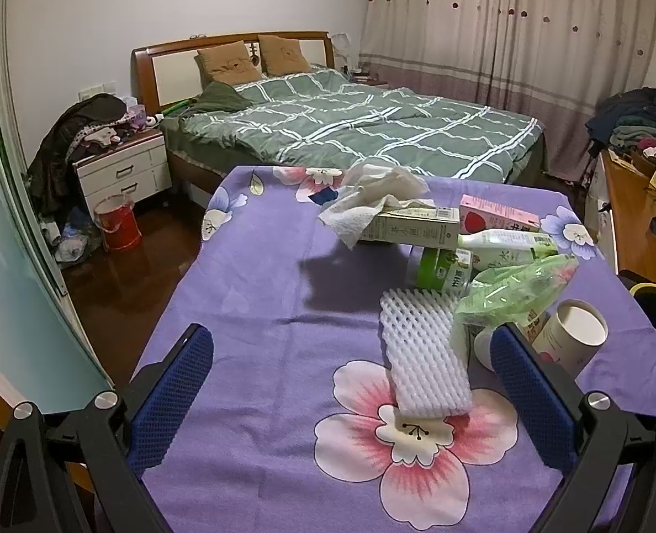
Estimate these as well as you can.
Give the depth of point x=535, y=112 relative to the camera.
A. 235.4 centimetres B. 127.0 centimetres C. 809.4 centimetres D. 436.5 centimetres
A
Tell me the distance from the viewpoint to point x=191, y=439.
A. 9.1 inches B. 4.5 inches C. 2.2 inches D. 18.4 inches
A
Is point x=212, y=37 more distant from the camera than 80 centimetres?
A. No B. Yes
B
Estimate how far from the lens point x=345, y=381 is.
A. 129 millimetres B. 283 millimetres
B
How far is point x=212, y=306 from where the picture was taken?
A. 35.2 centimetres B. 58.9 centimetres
A
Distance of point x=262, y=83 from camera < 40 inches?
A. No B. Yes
A
